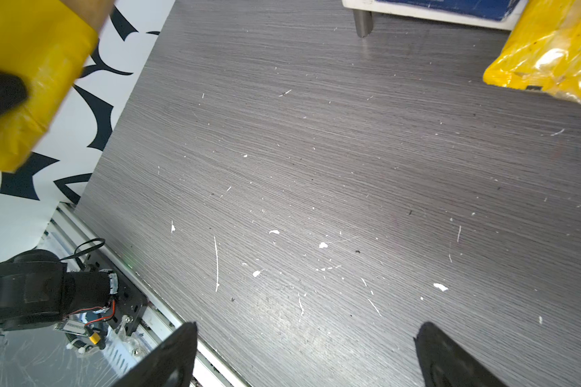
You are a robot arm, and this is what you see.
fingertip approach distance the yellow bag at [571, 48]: 132 mm
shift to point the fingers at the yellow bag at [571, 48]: right 194 mm and up 108 mm
